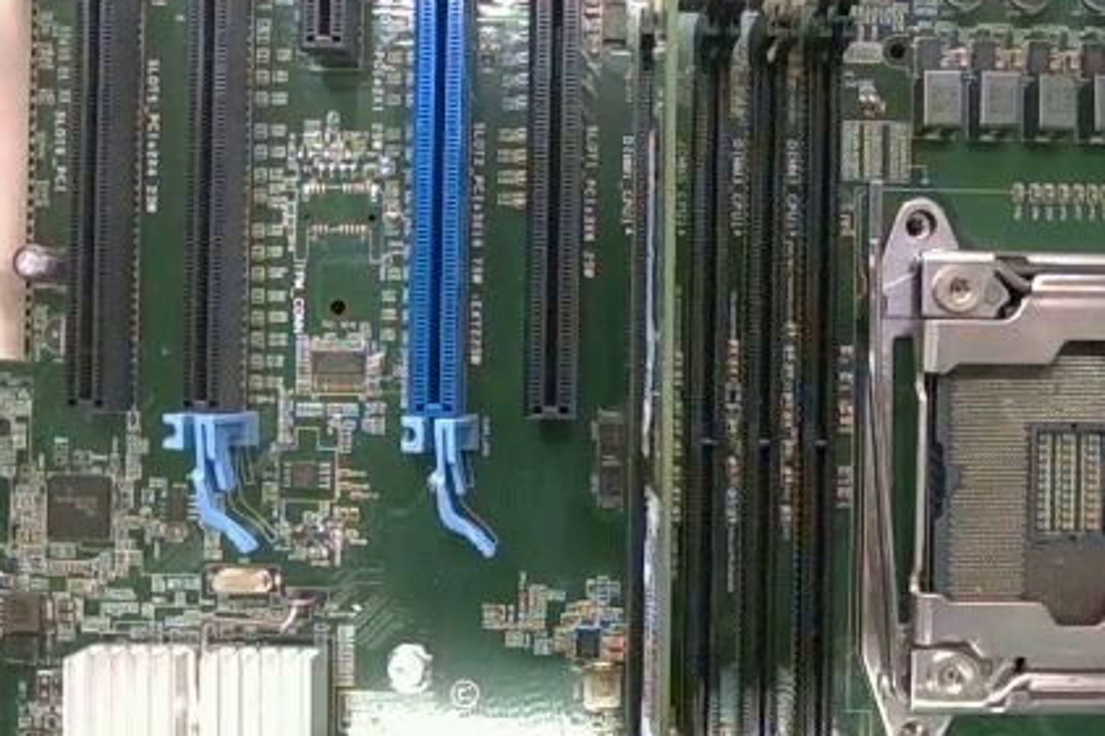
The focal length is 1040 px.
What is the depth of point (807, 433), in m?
0.188
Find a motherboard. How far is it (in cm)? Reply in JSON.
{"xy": [493, 276], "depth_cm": 19.0}
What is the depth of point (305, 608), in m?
0.188
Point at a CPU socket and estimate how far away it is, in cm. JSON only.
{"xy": [1090, 514], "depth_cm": 18.8}
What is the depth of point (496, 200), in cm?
19.0
